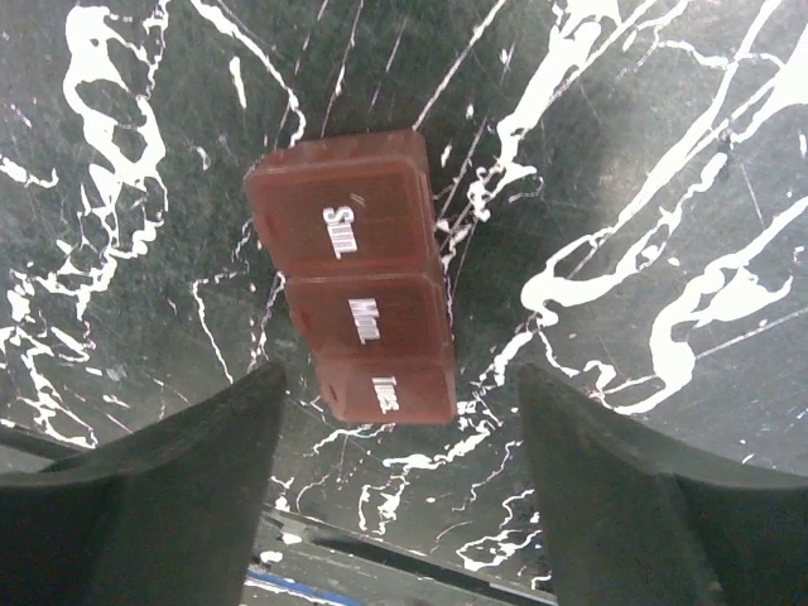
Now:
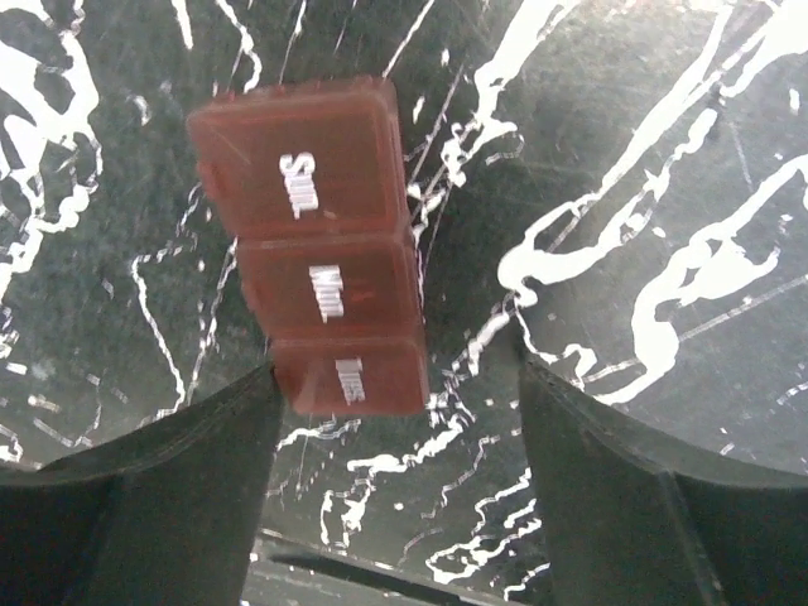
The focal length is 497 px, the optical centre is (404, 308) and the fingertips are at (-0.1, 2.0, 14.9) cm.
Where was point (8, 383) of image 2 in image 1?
[86, 382]
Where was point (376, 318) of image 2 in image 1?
[408, 342]
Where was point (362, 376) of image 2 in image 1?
[396, 390]
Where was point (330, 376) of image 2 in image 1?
[367, 390]
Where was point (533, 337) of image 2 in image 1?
[555, 353]
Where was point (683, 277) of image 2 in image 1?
[698, 301]
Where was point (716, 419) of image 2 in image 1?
[735, 431]
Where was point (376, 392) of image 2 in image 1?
[409, 403]
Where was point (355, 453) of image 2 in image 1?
[390, 452]
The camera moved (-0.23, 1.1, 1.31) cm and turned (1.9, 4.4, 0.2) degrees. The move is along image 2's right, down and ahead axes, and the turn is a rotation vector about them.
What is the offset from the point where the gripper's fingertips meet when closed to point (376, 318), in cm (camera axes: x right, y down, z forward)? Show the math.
Same point in image 1: (408, 342)
Lens distortion: small
Without the rotation = (408, 342) rotated by (-1.9, -4.4, -0.2) degrees = (370, 359)
Shift in y = 359 - 318 = 41 px
Pixels from centre = 359 - 308 = 51 px
Depth = (focal length * move down - pixels from centre * move ahead) / shift = (497 * 1.1 - 51 * 1.31) / 41 = (546.7 - 66.81) / 41 = 479.89 / 41 = 11.7 cm
Right of the camera = (x - centre x) * depth / focal length = (376 - 404) * 11.7 / 497 = -0.7 cm
Down from the camera = (y - centre y) * depth / focal length = (318 - 308) * 11.7 / 497 = 0.2 cm
From the fingertips = (right, down, depth) - fingertips = (-0.7, 0.2, 11.7) - (-0.1, 2.0, 14.9) = (-0.6, -1.8, -3.2) cm
Between the fingers? no
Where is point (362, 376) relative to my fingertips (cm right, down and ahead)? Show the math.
Same point in image 1: (396, 390)
Lens distortion: small
Without the rotation = (396, 390) rotated by (-1.9, -4.4, -0.2) degrees = (358, 408)
Shift in y = 408 - 376 = 32 px
Pixels from centre = 408 - 308 = 100 px
Depth = (focal length * move down - pixels from centre * move ahead) / shift = (497 * 1.1 - 100 * 1.31) / 32 = (546.7 - 131) / 32 = 415.7 / 32 = 13.0 cm
Right of the camera = (x - centre x) * depth / focal length = (362 - 404) * 13.0 / 497 = -1.1 cm
Down from the camera = (y - centre y) * depth / focal length = (376 - 308) * 13.0 / 497 = 1.8 cm
From the fingertips = (right, down, depth) - fingertips = (-1.1, 1.8, 13.0) - (-0.1, 2.0, 14.9) = (-1.0, -0.2, -1.9) cm
Between the fingers? maybe
